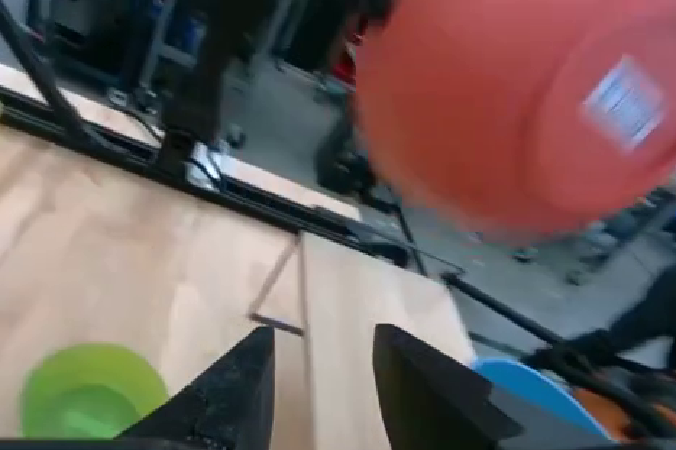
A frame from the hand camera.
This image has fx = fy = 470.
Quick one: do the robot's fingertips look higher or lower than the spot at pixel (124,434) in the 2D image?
Higher.
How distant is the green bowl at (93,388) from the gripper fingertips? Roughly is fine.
15 in.
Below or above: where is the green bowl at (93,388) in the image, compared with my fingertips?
Below.
